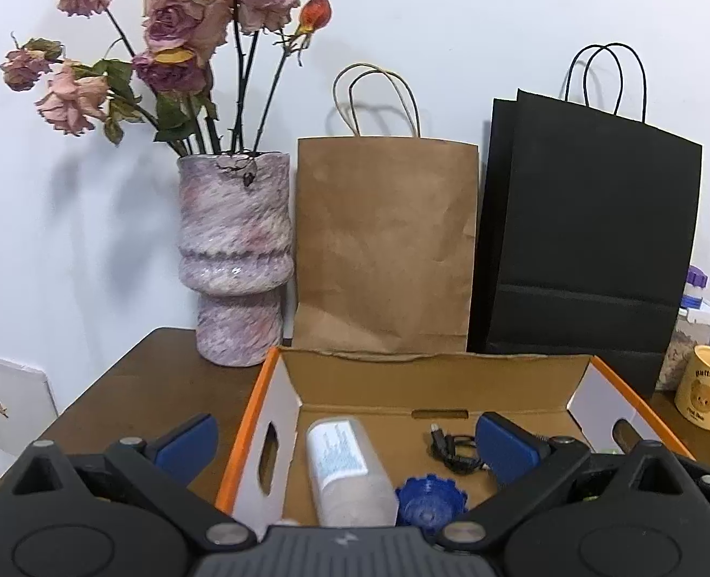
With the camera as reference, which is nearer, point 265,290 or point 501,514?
point 501,514

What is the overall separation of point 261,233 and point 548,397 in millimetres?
348

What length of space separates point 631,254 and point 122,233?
0.68 meters

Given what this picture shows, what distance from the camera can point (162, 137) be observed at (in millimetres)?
362

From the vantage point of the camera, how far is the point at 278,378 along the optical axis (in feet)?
1.10

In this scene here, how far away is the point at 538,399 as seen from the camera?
1.262 ft

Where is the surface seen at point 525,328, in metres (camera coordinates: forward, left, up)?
(0.405, -0.183, -0.041)

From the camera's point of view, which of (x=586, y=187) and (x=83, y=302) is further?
(x=83, y=302)

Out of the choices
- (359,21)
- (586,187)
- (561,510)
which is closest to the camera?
(561,510)

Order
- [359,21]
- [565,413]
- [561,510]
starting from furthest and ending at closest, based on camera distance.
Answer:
[359,21], [565,413], [561,510]

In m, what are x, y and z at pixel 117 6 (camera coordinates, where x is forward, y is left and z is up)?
(0.416, 0.350, 0.433)

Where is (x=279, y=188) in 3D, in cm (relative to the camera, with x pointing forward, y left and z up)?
(41.2, 7.9, 10.6)

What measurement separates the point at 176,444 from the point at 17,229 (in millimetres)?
739

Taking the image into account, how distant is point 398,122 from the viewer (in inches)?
18.16

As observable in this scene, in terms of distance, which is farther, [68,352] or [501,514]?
[68,352]

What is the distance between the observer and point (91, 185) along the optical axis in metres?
0.52

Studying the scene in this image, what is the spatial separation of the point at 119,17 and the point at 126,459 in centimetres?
63.5

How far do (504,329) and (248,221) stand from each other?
0.939 ft

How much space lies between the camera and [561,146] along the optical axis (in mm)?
351

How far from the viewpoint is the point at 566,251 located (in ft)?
1.24

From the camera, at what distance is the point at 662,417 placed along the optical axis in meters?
0.37

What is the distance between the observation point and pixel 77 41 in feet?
1.43

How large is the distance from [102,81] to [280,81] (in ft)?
0.74
